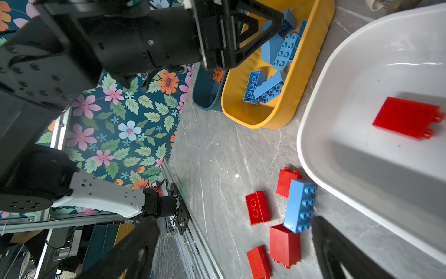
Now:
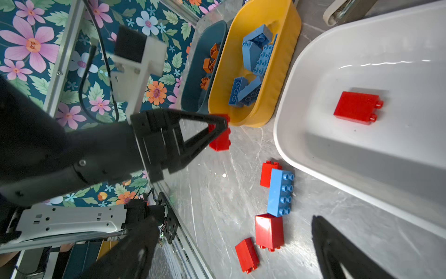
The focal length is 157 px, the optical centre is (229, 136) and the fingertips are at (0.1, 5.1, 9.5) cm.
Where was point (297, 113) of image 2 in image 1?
[325, 117]
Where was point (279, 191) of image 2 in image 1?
[298, 206]
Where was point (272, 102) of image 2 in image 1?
[295, 101]
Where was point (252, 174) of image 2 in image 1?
[267, 179]
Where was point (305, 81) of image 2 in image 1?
[339, 80]
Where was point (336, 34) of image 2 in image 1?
[388, 24]
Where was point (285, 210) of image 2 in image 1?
[305, 226]
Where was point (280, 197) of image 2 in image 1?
[300, 212]
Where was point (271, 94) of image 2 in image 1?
[294, 93]
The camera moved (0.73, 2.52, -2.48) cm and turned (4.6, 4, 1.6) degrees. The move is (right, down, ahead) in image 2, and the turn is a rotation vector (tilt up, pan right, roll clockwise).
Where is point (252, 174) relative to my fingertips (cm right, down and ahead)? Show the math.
Match in image 1: (267, 179)
Lens distortion: small
With the camera's turn undone = (267, 179) rotated by (-4.6, -4, -1.6) degrees = (258, 191)
Disparity in y = 191 - 174 = 17 px
Pixels from centre = 191 - 136 = 55 px
Depth = (focal length · move down - pixels from centre · move ahead) / disparity = (157 · 2.52 - 55 · (-2.48)) / 17 = (395.64 - (-136.4)) / 17 = 532.04 / 17 = 31.3 cm
Right of the camera ≈ 4.6 cm
Down from the camera ≈ 7.2 cm
Offset = (right, down, depth) - fingertips = (4.6, 7.2, 31.3) - (0.1, 5.1, 9.5) = (4.5, 2.1, 21.8) cm
Would the fingertips close on that exact spot? no
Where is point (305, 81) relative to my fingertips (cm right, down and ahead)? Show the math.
Match in image 1: (339, 80)
Lens distortion: small
With the camera's turn undone = (339, 80) rotated by (-4.6, -4, -1.6) degrees = (320, 93)
Disparity in x = 320 - 305 = 15 px
Pixels from centre = 320 - 229 = 91 px
Depth = (focal length · move right - pixels from centre · move ahead) / disparity = (157 · 0.73 - 91 · (-2.48)) / 15 = (114.61 - (-225.68)) / 15 = 340.29 / 15 = 22.7 cm
Right of the camera ≈ 11.0 cm
Down from the camera ≈ -7.4 cm
Offset = (right, down, depth) - fingertips = (11.0, -7.4, 22.7) - (0.1, 5.1, 9.5) = (10.9, -12.5, 13.2) cm
Would the fingertips close on that exact spot? no
